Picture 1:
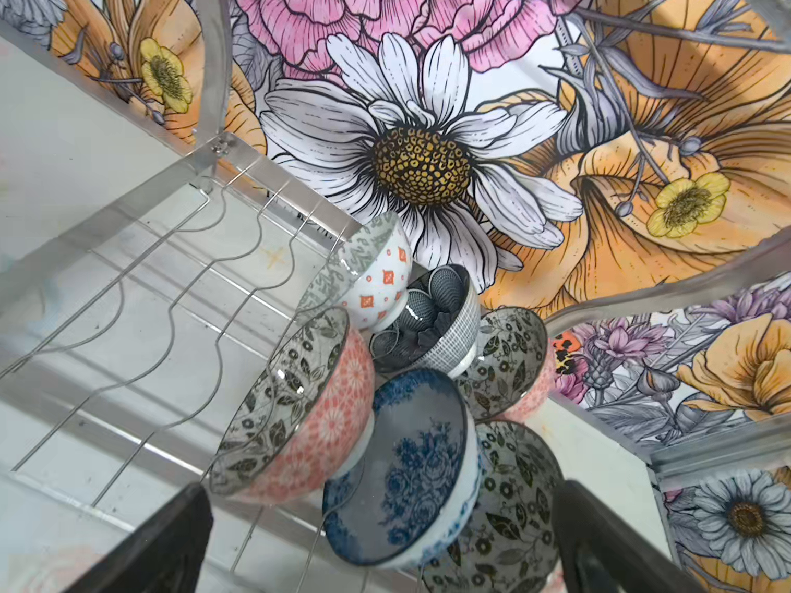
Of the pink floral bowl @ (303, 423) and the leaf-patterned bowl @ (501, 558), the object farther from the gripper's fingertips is the leaf-patterned bowl.
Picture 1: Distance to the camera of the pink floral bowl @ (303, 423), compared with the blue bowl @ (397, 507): closer.
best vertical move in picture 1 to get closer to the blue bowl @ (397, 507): down
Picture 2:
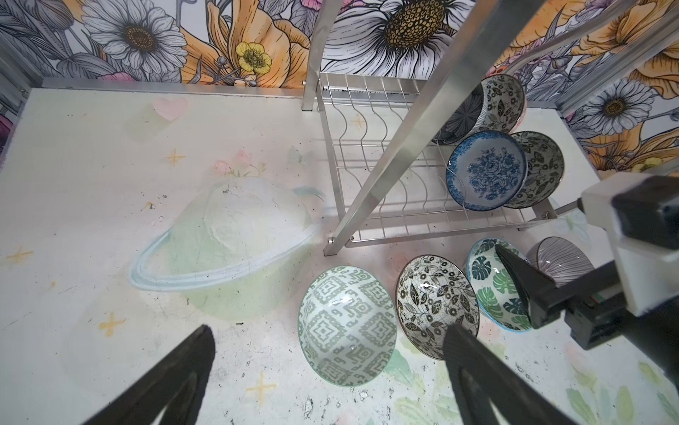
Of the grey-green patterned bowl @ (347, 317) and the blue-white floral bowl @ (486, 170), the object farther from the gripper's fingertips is the blue-white floral bowl.
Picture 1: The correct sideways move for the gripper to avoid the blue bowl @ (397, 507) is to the left.
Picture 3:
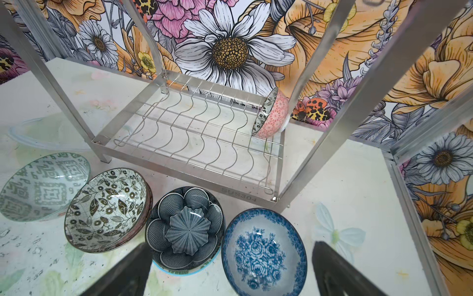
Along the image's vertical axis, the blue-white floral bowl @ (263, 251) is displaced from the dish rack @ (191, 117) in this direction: down.
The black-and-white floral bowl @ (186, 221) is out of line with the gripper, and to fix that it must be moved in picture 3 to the right.
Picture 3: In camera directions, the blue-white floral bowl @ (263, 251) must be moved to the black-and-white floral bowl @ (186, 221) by 13 centimetres to the left, 4 centimetres up and 2 centimetres forward.
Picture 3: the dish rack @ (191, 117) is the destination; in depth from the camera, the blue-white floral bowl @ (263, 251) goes farther
